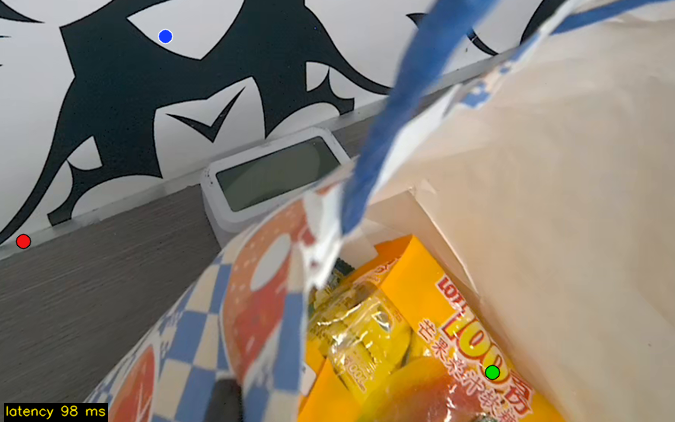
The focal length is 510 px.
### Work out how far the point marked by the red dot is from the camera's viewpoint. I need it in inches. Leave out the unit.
18.6

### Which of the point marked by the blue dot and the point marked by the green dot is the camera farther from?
point marked by the blue dot

